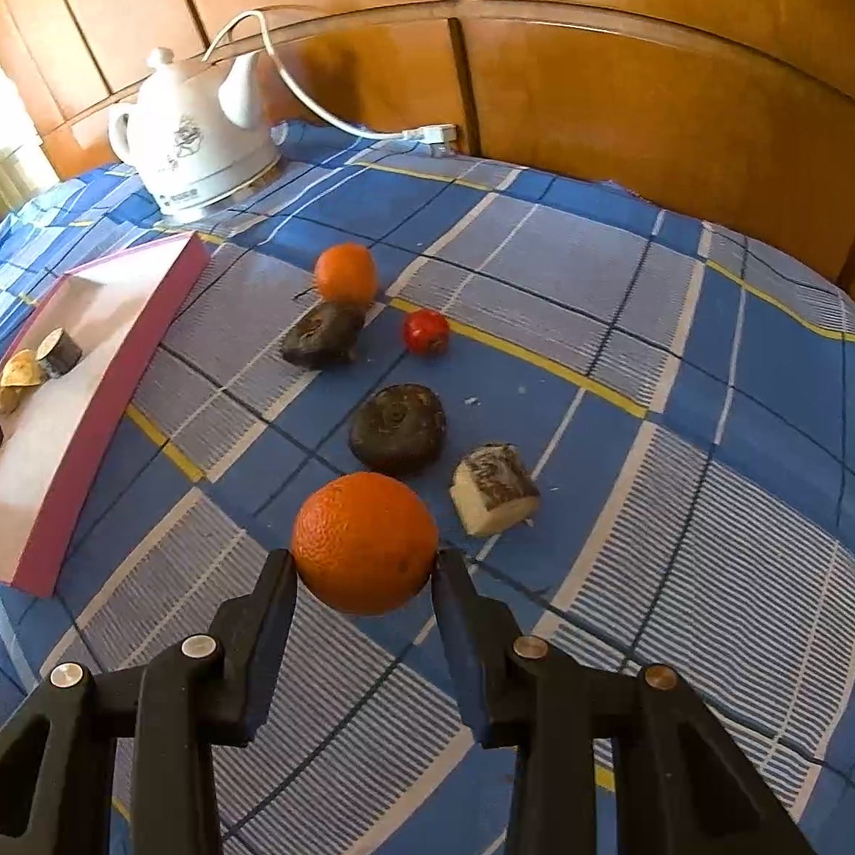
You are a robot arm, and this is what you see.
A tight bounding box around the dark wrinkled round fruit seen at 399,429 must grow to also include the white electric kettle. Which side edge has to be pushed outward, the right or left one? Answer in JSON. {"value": "left"}
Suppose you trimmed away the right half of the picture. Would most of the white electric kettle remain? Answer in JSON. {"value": "yes"}
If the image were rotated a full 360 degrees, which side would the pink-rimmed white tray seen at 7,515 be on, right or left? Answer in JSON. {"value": "left"}
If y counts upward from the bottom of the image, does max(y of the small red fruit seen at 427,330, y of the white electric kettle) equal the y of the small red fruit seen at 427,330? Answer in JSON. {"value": "no"}
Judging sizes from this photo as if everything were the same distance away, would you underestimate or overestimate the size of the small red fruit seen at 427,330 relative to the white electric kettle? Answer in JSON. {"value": "overestimate"}
